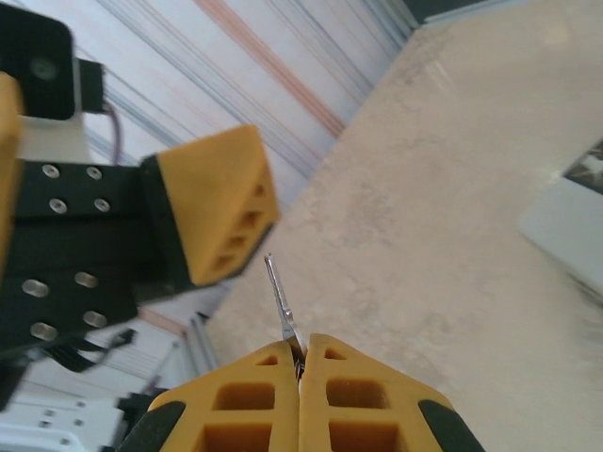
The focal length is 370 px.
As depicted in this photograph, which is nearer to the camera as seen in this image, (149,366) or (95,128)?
(95,128)

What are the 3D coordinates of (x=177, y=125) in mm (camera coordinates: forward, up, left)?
(644, 171, 212)

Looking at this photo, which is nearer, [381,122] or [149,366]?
[381,122]

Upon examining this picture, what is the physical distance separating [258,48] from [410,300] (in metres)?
0.518

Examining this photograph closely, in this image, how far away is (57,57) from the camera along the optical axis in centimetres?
15.3

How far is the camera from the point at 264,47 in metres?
0.670

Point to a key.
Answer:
(281, 306)

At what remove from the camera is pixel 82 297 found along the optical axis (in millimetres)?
132

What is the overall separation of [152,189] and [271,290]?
0.457m

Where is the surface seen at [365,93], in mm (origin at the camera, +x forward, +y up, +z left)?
(783, 275, -139)

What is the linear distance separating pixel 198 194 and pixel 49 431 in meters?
0.372

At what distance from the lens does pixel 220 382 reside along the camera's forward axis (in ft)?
0.233

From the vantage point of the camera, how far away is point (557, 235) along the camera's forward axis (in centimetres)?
24.0

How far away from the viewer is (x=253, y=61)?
2.199ft

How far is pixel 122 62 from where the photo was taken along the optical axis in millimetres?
585

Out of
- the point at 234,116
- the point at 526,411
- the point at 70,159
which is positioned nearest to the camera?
the point at 70,159

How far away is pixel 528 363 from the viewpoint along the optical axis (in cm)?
28.8

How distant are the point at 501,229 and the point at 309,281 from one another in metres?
0.268
